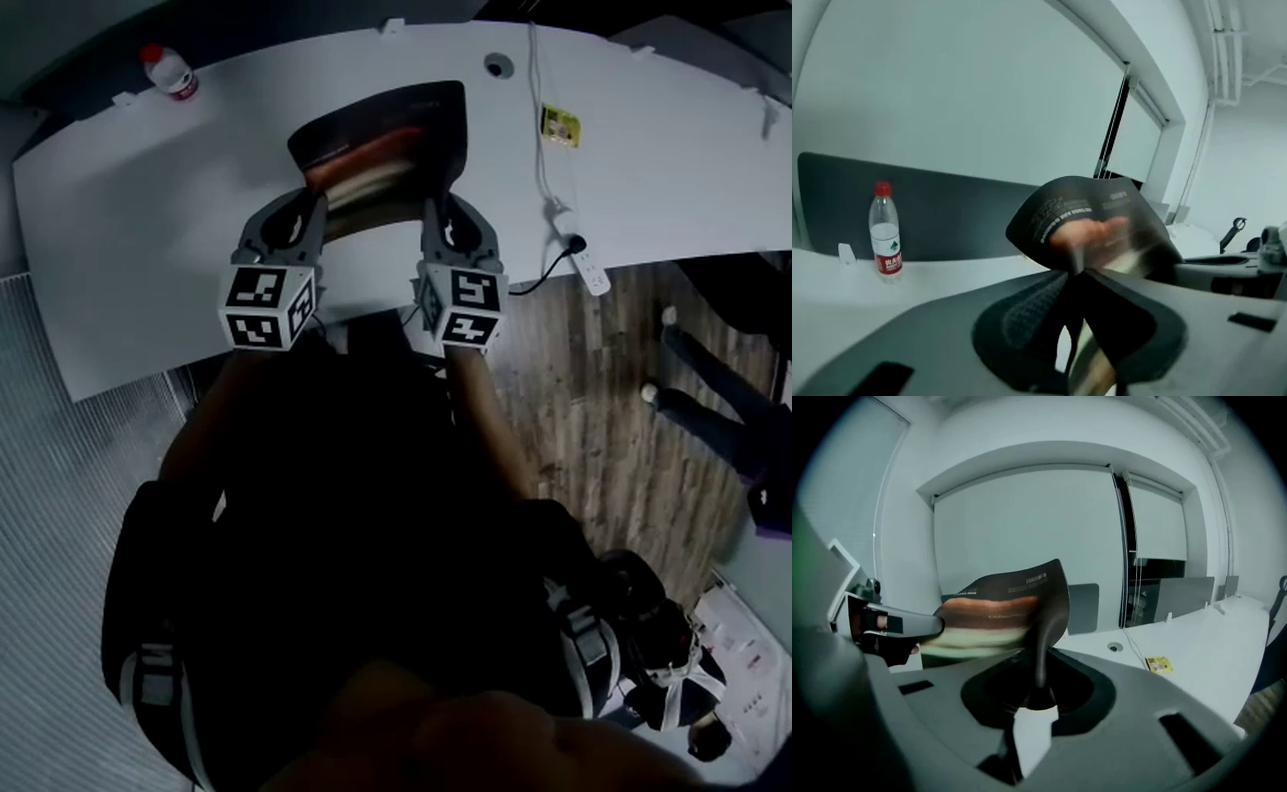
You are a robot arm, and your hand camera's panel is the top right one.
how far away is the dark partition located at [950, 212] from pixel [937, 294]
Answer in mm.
192
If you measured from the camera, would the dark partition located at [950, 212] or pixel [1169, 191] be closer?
dark partition located at [950, 212]
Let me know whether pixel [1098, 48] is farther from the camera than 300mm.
Yep
